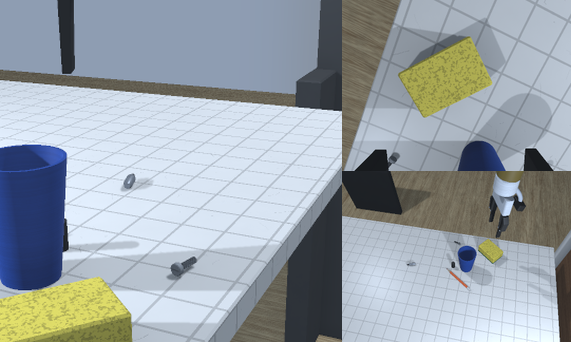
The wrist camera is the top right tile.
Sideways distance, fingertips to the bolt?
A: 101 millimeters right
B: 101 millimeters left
B
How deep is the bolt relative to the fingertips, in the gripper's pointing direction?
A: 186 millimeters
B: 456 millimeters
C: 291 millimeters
A
